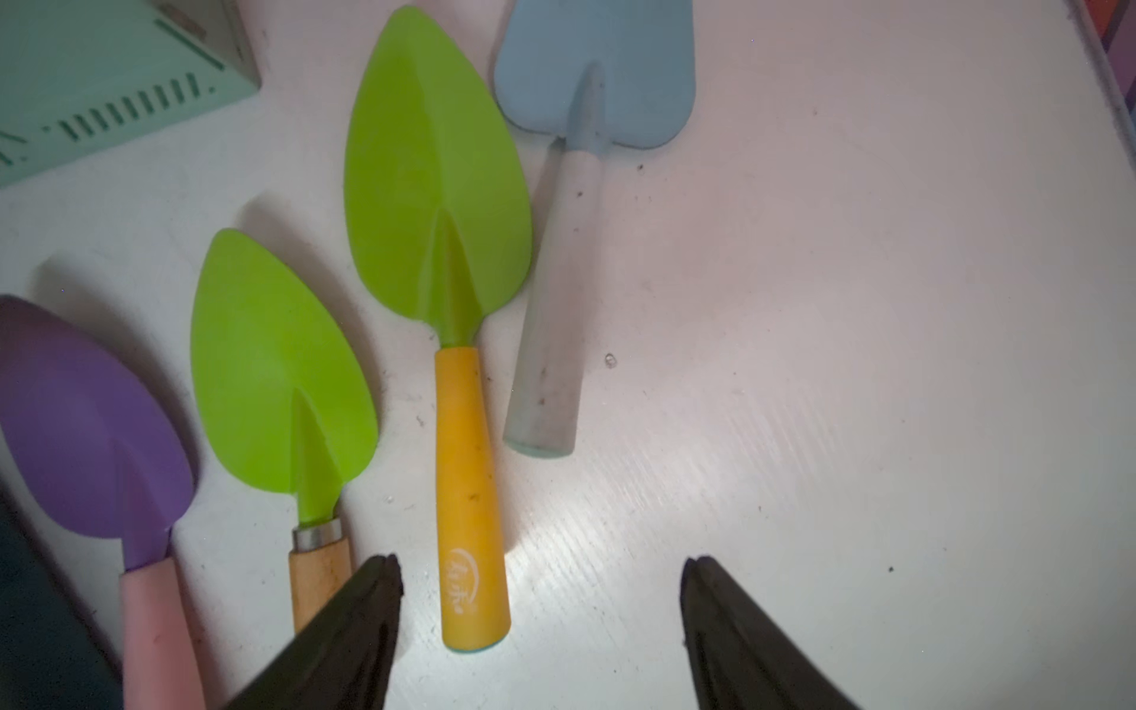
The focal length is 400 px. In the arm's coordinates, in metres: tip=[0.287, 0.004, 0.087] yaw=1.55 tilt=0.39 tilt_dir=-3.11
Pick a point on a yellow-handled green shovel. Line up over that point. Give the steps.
Yellow-handled green shovel: pixel (470, 490)
Where the gripper would land: (555, 461)
Gap right in the image ≈ -0.032 m
Gap up in the image ≈ -0.002 m
Image right, in the arm's axes = (cos(yaw), sin(yaw)) = (cos(1.55), sin(1.55)) = (0.021, 1.000)
Image up, in the arm's axes = (-sin(yaw), cos(yaw)) = (-1.000, 0.021)
Move = gap right × image right + gap up × image up = -0.032 × (0.021, 1.000) + (-0.002) × (-1.000, 0.021) = (0.001, -0.032) m
New position = tip + move = (0.287, 0.004) + (0.001, -0.032) = (0.288, -0.028) m
Distance to move = √(0.001² + (-0.032)²) = 0.032 m
Lined up already (within 0.02 m)? 0.032 ≥ 0.02, so no
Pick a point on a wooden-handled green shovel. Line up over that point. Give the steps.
Wooden-handled green shovel: pixel (275, 363)
Where the gripper would land: (555, 461)
Gap right in the image ≈ -0.119 m
Gap up in the image ≈ 0.040 m
Image right, in the arm's axes = (cos(yaw), sin(yaw)) = (cos(1.55), sin(1.55)) = (0.021, 1.000)
Image up, in the arm's axes = (-sin(yaw), cos(yaw)) = (-1.000, 0.021)
Move = gap right × image right + gap up × image up = -0.119 × (0.021, 1.000) + 0.040 × (-1.000, 0.021) = (-0.042, -0.118) m
New position = tip + move = (0.287, 0.004) + (-0.042, -0.118) = (0.245, -0.114) m
Distance to move = √((-0.042)² + (-0.118)²) = 0.125 m
Lined up already (within 0.02 m)? 0.125 ≥ 0.02, so no
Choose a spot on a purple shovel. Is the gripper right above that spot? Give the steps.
Purple shovel: pixel (86, 425)
Where the gripper would land: (555, 461)
Gap right in the image ≈ -0.207 m
Gap up in the image ≈ 0.013 m
Image right, in the arm's axes = (cos(yaw), sin(yaw)) = (cos(1.55), sin(1.55)) = (0.021, 1.000)
Image up, in the arm's axes = (-sin(yaw), cos(yaw)) = (-1.000, 0.021)
Move = gap right × image right + gap up × image up = -0.207 × (0.021, 1.000) + 0.013 × (-1.000, 0.021) = (-0.017, -0.207) m
New position = tip + move = (0.287, 0.004) + (-0.017, -0.207) = (0.270, -0.203) m
Distance to move = √((-0.017)² + (-0.207)²) = 0.208 m
Lined up (within 0.02 m)? 0.208 ≥ 0.02, so no
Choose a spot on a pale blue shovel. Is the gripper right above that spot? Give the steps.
Pale blue shovel: pixel (589, 80)
Where the gripper would land: (555, 461)
Gap right in the image ≈ 0.012 m
Gap up in the image ≈ 0.147 m
Image right, in the arm's axes = (cos(yaw), sin(yaw)) = (cos(1.55), sin(1.55)) = (0.021, 1.000)
Image up, in the arm's axes = (-sin(yaw), cos(yaw)) = (-1.000, 0.021)
Move = gap right × image right + gap up × image up = 0.012 × (0.021, 1.000) + 0.147 × (-1.000, 0.021) = (-0.147, 0.015) m
New position = tip + move = (0.287, 0.004) + (-0.147, 0.015) = (0.140, 0.019) m
Distance to move = √((-0.147)² + 0.015²) = 0.148 m
Lined up (within 0.02 m)? 0.148 ≥ 0.02, so no
